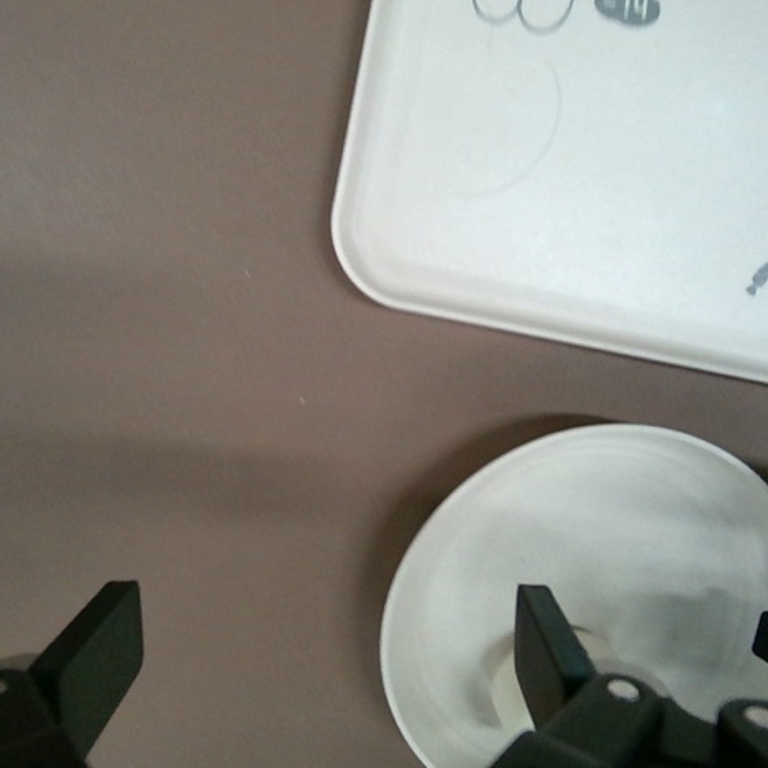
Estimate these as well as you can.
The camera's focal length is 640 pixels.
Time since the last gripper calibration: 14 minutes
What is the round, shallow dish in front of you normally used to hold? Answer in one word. Food
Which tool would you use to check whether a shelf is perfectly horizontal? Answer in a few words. A spirit level
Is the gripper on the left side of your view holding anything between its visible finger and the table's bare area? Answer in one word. No
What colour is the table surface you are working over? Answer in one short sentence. The table surface is brown.
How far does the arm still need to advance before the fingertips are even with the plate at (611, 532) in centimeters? The remaining forward travel before the fingers are even with the plate at (611, 532) is 13.2cm.
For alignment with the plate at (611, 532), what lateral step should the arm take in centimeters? The lateral offset of the plate at (611, 532) from the gripper fingertips is 12.4cm right.
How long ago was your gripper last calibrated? 14 minutes ago
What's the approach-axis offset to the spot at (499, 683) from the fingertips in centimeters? The remaining forward travel before the fingers are even with the spot at (499, 683) is 13.3cm.
